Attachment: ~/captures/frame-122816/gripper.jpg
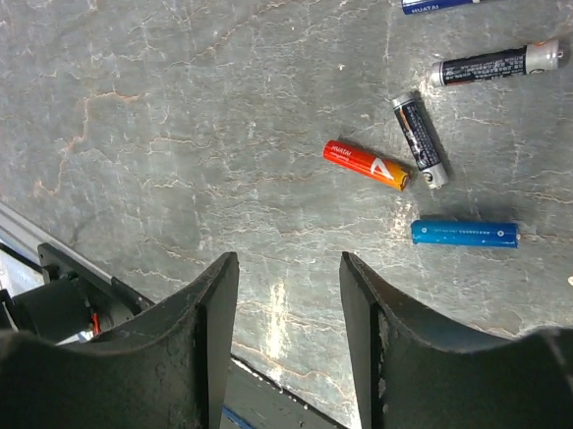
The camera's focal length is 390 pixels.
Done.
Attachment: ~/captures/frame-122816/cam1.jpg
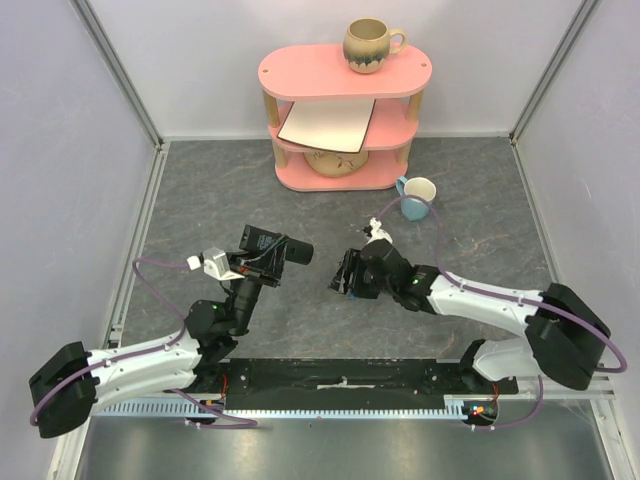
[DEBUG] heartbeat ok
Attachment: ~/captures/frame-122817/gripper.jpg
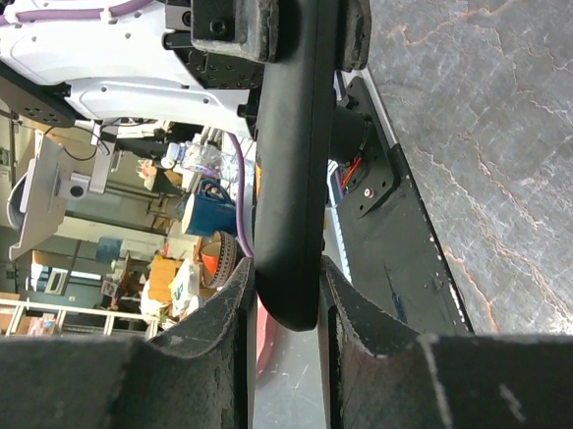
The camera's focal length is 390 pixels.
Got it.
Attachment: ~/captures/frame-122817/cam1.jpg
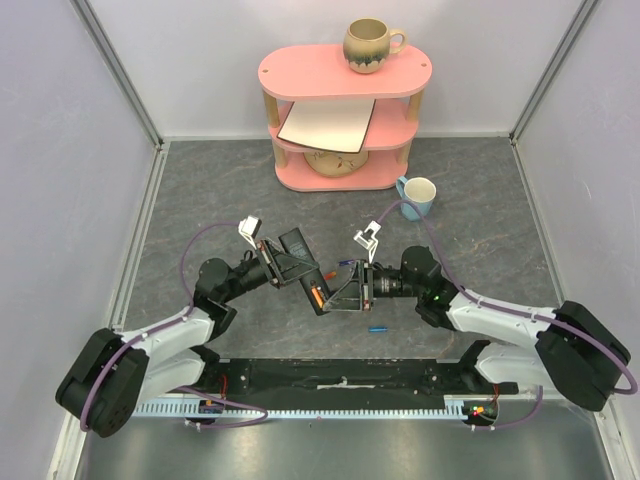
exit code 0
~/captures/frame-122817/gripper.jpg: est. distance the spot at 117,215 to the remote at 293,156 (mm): 5388
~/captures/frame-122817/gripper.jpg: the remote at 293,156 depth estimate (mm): 103
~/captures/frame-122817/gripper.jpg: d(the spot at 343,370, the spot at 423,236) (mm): 283
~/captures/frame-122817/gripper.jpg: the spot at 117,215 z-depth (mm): 5021
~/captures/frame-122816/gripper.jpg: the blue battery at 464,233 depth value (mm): 161
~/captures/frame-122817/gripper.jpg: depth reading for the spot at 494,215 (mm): 280
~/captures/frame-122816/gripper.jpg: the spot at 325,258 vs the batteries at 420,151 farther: spot at 325,258
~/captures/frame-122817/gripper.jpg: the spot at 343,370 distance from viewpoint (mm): 77
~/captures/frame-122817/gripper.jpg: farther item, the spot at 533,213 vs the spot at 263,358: spot at 263,358
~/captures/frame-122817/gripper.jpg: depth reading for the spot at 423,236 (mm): 338
